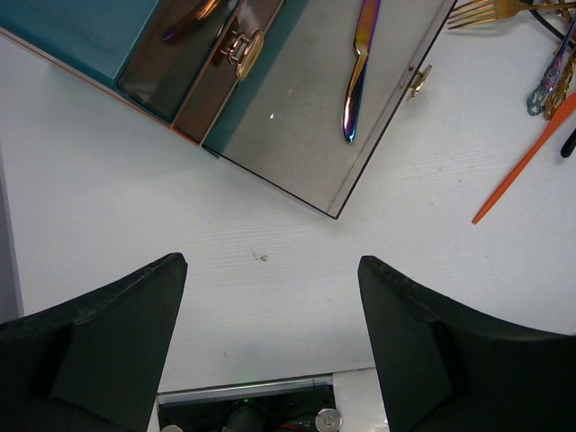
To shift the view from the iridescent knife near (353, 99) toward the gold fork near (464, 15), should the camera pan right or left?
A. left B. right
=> B. right
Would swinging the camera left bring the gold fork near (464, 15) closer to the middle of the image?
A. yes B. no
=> B. no
